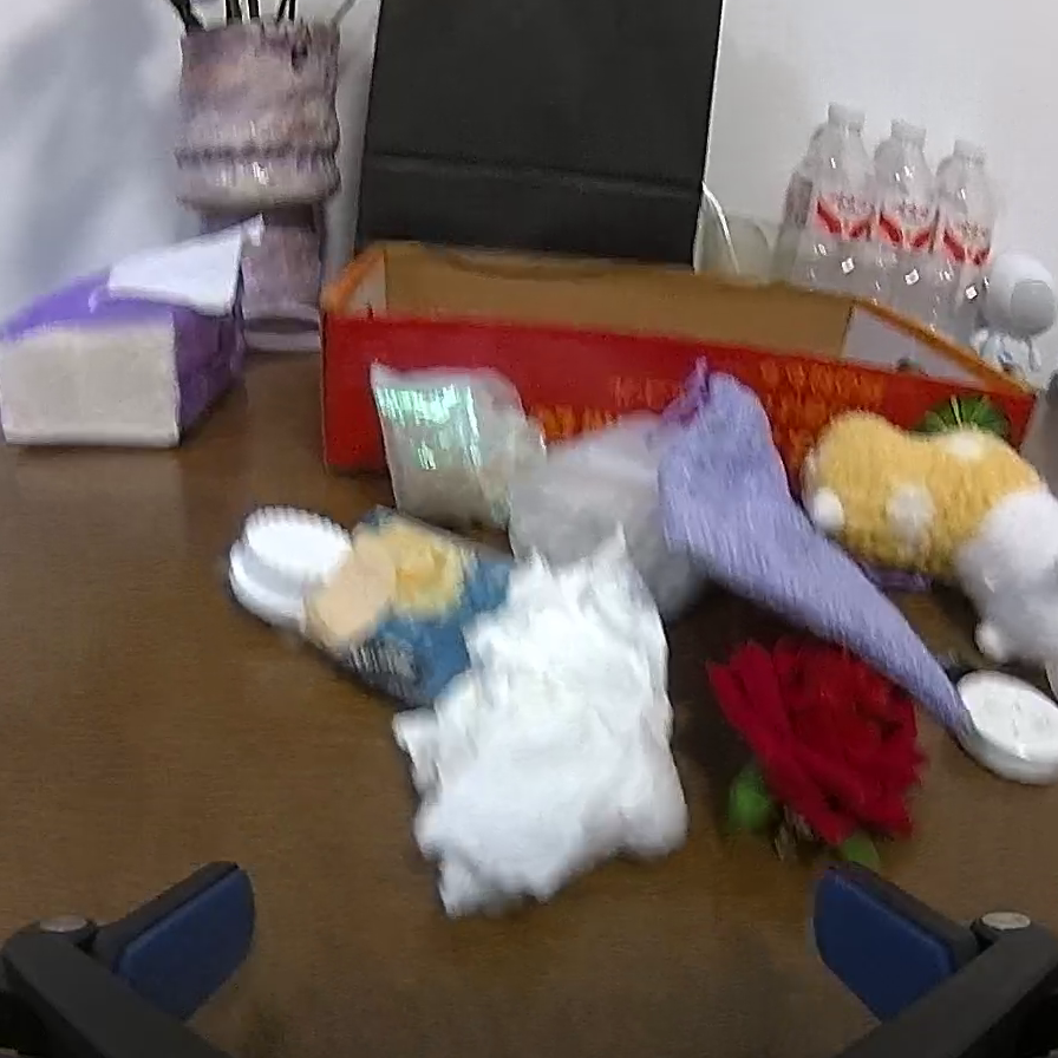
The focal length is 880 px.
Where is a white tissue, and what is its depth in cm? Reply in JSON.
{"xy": [543, 768], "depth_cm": 18.3}
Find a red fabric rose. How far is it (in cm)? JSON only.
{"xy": [825, 731], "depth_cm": 19.4}
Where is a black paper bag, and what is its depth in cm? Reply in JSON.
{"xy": [537, 80], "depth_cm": 54.1}
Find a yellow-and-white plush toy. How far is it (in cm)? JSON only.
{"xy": [957, 507], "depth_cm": 29.8}
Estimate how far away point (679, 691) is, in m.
0.252
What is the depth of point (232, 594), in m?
0.276
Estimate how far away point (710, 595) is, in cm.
29.8
